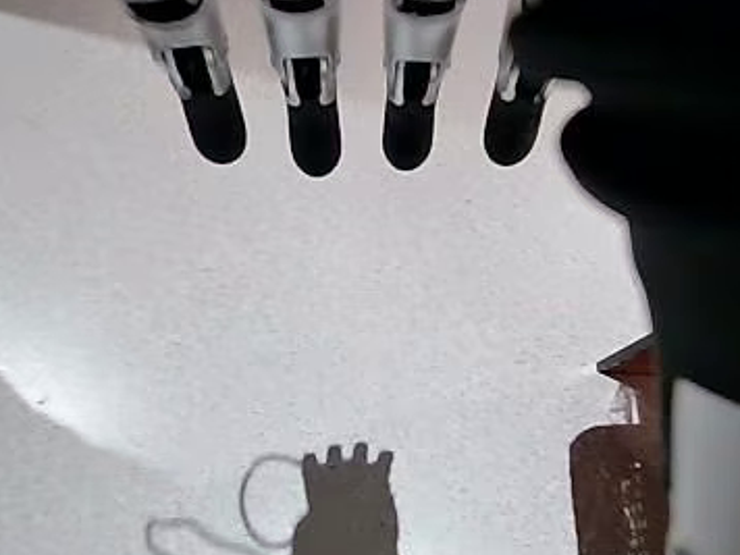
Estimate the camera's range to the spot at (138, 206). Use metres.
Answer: 0.669 metres
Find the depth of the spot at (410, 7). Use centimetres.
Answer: 16.0 centimetres
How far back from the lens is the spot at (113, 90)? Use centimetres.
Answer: 75.0 centimetres
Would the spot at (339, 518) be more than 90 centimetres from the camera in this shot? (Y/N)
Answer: N
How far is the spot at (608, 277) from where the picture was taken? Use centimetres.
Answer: 68.4 centimetres
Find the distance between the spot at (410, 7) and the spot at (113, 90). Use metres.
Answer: 0.680 metres
